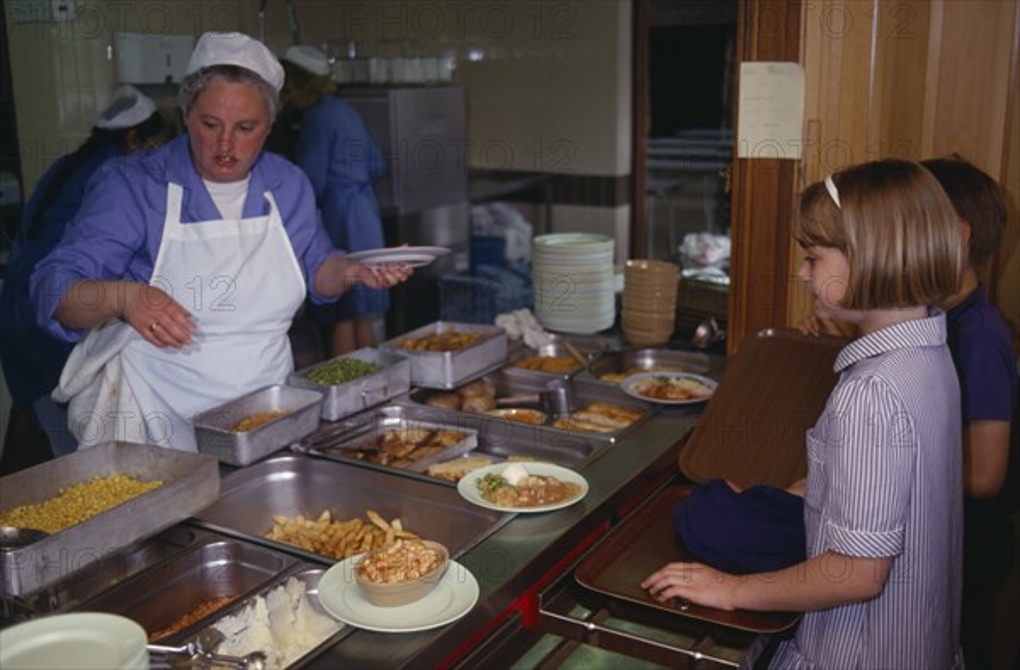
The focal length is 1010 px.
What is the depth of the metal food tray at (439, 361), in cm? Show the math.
Opposite edges: (410, 377), (507, 336)
Real size ≈ 26.8 cm
Apparent size = √((507 − 410)² + (377 − 336)²) = 105 px
Distance = focal length × real size / apparent size = 1010 × 26.8 / 105 = 257.8 cm
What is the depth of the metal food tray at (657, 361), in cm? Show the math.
Opposite edges: (585, 369), (712, 360)
Real size ≈ 36.7 cm
Apparent size = √((712 − 585)² + (369 − 360)²) = 127 px
Distance = focal length × real size / apparent size = 1010 × 36.7 / 127 = 291.9 cm
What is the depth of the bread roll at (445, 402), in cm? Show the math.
Opposite edges: (426, 401), (461, 401)
Real size ≈ 8.6 cm
Apparent size = 461 − 426 = 35 px
Distance = focal length × real size / apparent size = 1010 × 8.6 / 35 = 248.2 cm
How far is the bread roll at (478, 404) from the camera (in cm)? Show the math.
Opposite edges: (461, 404), (496, 404)
Real size ≈ 8.7 cm
Apparent size = 496 − 461 = 35 px
Distance = focal length × real size / apparent size = 1010 × 8.7 / 35 = 251.1 cm
